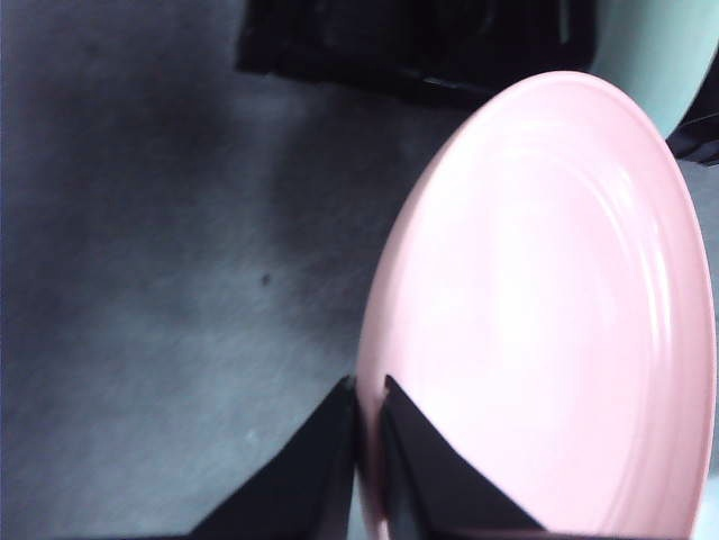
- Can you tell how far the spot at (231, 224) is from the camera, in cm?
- 24.5 centimeters
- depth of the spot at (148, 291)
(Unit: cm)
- 22.6 centimeters
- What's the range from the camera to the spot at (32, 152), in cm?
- 20.8 centimeters
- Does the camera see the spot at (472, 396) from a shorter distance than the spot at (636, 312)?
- yep
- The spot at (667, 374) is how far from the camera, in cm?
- 22.9 centimeters
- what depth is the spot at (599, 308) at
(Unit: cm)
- 21.5 centimeters
